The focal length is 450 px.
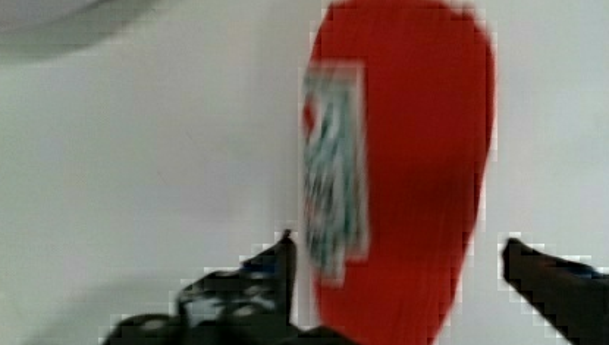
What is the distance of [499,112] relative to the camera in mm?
185

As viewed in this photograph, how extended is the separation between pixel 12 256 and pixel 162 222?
2.29 inches

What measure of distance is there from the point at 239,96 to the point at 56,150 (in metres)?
0.074

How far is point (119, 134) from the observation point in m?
0.178

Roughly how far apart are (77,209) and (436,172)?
13.9 cm

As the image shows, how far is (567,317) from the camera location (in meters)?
0.128

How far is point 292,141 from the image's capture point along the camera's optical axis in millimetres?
180

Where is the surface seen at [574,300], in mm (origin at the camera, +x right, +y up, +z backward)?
(74, -35, -124)

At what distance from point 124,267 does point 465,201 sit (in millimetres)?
135

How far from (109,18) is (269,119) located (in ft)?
0.245

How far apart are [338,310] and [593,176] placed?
0.380 feet

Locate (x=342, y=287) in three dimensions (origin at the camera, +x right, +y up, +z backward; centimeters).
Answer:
(1.5, -4.5, -17.8)

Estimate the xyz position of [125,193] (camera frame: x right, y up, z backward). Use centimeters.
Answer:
(-6.9, -0.8, -17.7)

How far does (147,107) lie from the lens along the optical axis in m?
0.179

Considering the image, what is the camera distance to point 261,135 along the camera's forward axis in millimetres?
179

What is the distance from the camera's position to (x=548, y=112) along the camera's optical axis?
0.601 ft

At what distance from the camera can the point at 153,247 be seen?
6.91 inches

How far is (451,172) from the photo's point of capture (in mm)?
175
